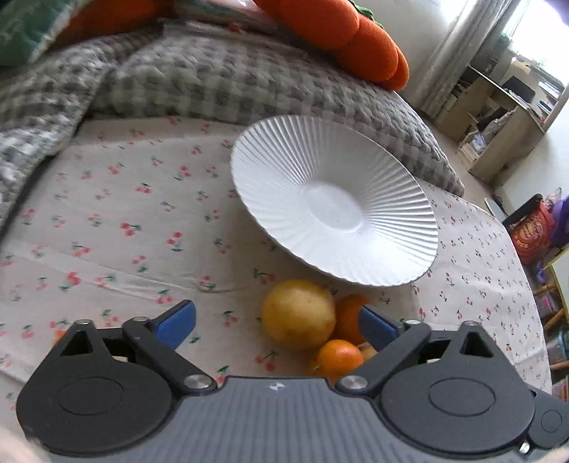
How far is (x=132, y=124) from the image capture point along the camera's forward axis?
0.837 feet

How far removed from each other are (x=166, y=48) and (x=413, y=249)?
1.267 feet

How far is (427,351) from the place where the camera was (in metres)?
0.079

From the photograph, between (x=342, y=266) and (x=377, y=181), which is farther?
(x=377, y=181)

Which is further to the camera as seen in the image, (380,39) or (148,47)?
(380,39)

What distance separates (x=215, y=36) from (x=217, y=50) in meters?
0.081

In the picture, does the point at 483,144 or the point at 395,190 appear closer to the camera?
the point at 395,190

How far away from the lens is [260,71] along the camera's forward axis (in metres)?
0.285

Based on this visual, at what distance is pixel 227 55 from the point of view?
0.283 meters

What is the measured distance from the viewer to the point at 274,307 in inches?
6.39

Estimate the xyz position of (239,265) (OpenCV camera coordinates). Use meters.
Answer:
(-0.028, 0.017, 0.204)

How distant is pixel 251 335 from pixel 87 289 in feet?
0.412

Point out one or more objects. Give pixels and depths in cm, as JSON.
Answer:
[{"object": "white plate", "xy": [391, 256], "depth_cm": 21.6}, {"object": "yellow fruit", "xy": [299, 313], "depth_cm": 15.6}, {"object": "cherry-print cloth", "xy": [125, 228], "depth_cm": 19.0}]

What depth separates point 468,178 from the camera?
146.3 centimetres

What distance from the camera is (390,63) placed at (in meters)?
0.343

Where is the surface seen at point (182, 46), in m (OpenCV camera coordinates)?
(-0.130, -0.274, 0.275)

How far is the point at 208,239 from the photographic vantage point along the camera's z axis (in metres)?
0.208

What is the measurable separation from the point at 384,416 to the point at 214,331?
142mm
